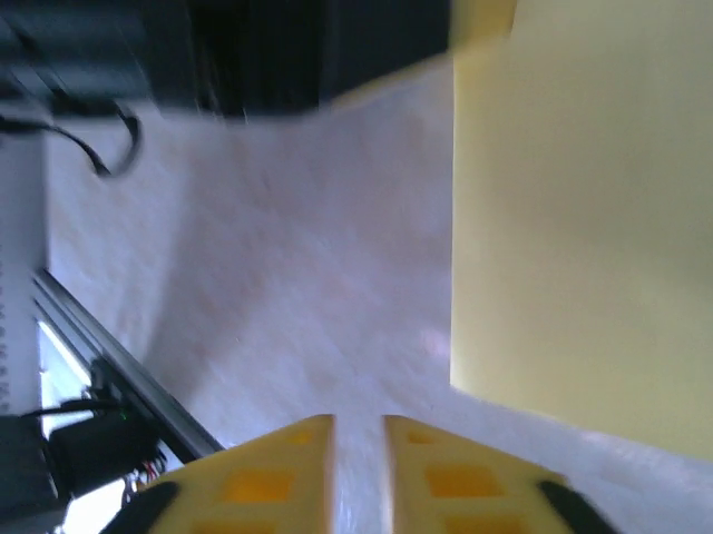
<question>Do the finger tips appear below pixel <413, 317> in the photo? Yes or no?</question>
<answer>yes</answer>
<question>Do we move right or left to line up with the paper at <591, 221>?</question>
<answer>right</answer>
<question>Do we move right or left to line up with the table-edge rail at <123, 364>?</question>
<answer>left</answer>
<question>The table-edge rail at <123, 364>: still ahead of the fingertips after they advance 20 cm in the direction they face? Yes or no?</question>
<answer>yes</answer>
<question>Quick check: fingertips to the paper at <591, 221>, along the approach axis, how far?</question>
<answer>2.7 in</answer>
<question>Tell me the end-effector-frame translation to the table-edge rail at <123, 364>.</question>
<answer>left by 8.7 in / down by 7.4 in / forward by 10.5 in</answer>
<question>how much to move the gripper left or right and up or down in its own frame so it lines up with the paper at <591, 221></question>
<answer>right by 3.1 in / up by 1.0 in</answer>
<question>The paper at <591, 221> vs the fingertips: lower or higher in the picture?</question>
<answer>higher</answer>
